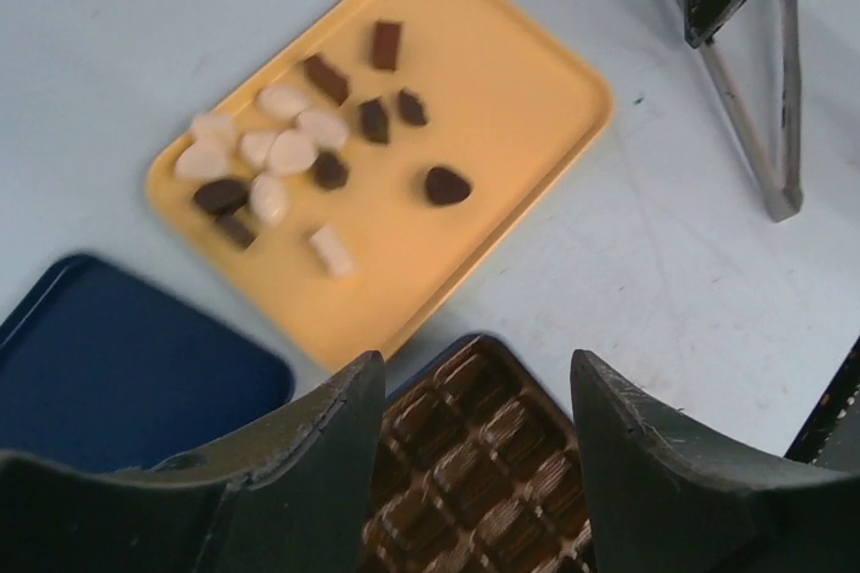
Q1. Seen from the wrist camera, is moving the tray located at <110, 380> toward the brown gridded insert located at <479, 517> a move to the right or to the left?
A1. right

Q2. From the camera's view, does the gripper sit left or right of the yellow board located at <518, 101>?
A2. left

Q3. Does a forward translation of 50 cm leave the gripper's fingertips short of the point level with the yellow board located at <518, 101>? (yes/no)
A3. no

